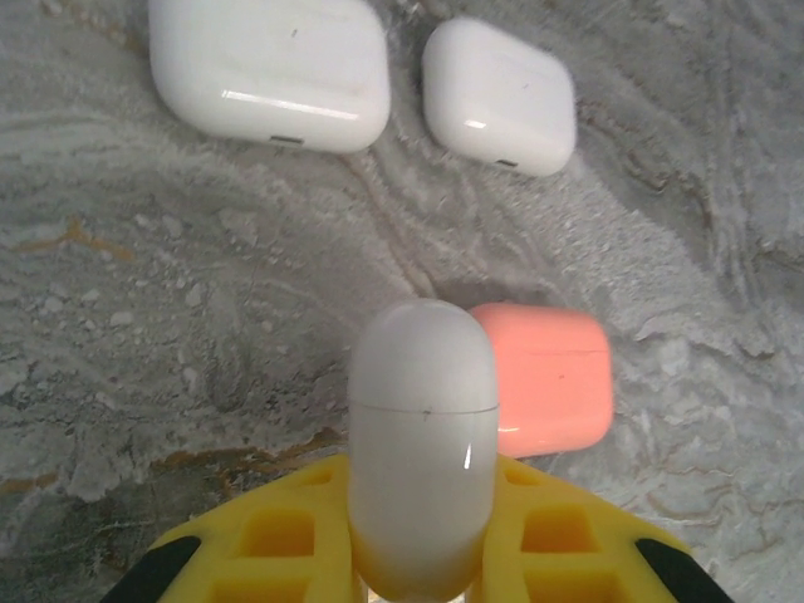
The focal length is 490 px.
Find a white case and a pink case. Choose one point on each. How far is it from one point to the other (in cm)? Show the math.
White case: at (421, 427), depth ≈ 6.3 cm
Pink case: at (547, 377), depth ≈ 13.6 cm
Difference across the image ≈ 3.8 cm
Depth difference = 13.6 - 6.3 = 7.3 cm
Total distance = √(difference across the image² + depth difference²) = √(3.8² + 7.3²) = 8.2 cm
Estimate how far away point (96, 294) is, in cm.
10.5
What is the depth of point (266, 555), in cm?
7.1
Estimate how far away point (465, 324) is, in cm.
7.2
